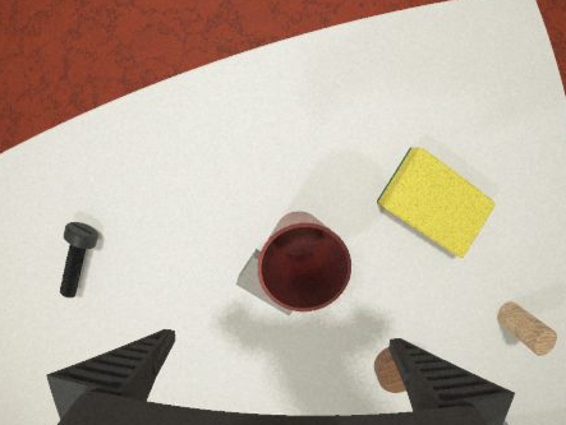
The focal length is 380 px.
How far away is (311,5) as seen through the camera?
0.964 m

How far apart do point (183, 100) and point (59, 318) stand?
11.97 inches

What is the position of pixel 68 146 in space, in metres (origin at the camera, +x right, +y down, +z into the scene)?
(-0.235, -0.069, 0.370)

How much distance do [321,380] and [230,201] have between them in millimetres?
233

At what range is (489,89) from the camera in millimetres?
360

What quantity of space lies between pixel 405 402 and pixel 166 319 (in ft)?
1.005

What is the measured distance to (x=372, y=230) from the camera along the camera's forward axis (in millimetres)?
387

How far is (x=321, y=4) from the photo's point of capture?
37.93 inches

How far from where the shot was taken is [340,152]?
0.373m

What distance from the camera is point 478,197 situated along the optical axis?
34.8cm

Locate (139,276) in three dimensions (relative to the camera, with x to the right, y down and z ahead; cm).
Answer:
(-15.5, 7.1, 39.6)

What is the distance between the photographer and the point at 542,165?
14.74 inches

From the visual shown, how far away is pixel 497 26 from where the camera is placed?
34.7cm
